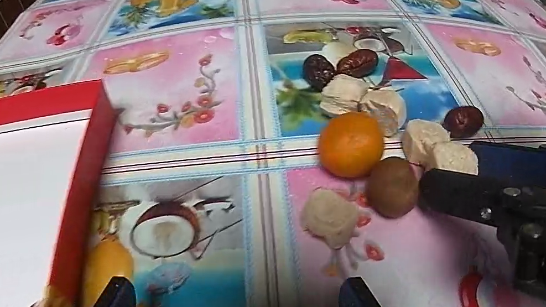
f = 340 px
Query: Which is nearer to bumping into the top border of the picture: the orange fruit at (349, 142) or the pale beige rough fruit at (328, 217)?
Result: the orange fruit
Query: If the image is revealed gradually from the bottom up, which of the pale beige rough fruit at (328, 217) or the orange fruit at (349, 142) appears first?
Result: the pale beige rough fruit
